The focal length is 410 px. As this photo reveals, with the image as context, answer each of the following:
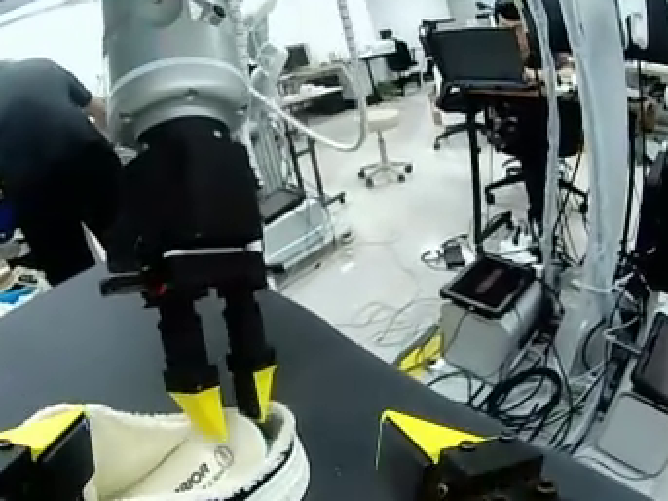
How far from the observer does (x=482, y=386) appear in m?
1.061

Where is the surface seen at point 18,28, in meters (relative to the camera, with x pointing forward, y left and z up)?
(2.933, 3.126, 2.487)

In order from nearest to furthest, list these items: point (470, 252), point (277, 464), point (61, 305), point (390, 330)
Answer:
point (277, 464) < point (61, 305) < point (390, 330) < point (470, 252)

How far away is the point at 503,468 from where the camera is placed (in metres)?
0.072

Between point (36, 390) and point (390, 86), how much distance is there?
5.731 m

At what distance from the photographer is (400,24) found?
5.381m

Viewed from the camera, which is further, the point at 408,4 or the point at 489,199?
the point at 408,4

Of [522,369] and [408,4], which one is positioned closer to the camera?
[522,369]

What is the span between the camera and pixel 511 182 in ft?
7.416

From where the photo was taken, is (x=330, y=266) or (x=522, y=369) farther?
(x=330, y=266)

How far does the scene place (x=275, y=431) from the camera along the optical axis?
9.59 inches

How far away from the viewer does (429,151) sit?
3.353 m

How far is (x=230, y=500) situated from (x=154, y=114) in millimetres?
228

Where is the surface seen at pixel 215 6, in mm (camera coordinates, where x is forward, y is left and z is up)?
(231, 69, 163)

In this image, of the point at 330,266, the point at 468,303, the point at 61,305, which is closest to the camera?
the point at 61,305

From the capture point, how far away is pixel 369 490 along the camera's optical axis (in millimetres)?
236

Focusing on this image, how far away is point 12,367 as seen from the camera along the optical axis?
40.0 centimetres

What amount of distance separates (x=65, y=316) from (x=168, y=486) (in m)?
0.402

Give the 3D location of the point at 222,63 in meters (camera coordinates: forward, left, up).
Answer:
(0.231, 0.063, 0.117)

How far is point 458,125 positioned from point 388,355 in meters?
2.613

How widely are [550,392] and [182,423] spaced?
3.429 feet

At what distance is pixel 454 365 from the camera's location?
1.105 meters

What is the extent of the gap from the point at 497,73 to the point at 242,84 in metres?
1.483
